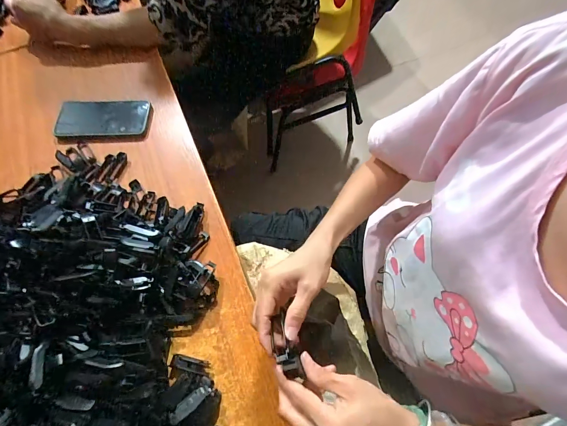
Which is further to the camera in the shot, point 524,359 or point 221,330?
point 221,330

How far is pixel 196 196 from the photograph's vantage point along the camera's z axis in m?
0.481

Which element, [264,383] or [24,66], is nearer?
[264,383]

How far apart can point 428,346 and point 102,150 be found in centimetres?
56.4

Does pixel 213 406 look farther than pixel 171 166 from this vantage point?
No

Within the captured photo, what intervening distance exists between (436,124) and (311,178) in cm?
93.4

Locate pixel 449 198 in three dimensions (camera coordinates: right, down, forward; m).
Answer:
(0.142, -0.013, 0.256)

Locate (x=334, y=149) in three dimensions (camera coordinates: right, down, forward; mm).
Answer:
(201, -250, 1182)

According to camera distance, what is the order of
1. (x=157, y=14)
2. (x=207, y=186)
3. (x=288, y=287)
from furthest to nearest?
(x=157, y=14), (x=207, y=186), (x=288, y=287)

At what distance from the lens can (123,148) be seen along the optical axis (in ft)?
1.696

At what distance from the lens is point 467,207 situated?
232 millimetres

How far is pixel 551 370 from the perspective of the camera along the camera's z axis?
18.9cm

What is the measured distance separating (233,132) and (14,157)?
593 millimetres

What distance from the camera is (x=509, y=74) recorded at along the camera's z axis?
0.722 ft

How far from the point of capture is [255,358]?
0.385 m

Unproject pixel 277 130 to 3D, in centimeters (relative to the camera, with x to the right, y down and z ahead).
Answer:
(-2.0, -28.2, 102.7)

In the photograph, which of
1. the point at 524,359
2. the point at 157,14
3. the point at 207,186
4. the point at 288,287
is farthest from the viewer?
the point at 157,14

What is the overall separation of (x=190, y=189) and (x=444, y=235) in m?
0.376

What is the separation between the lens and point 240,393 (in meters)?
0.368

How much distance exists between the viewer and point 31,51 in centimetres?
63.1

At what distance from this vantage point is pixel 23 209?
455 millimetres

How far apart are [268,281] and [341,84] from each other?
810mm

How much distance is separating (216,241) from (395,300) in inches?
10.25
